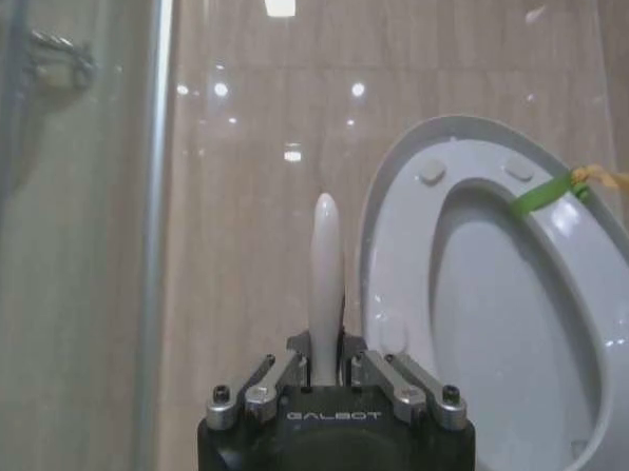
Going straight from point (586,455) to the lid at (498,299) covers 0.170m.
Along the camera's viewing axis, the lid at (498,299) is 0.512m out.
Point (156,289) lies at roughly 0.785m from the camera.
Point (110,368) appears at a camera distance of 0.685m.
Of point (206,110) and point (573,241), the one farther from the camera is point (206,110).
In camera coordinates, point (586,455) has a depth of 0.403m.
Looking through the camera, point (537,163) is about 0.554m away.
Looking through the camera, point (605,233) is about 0.483m away.
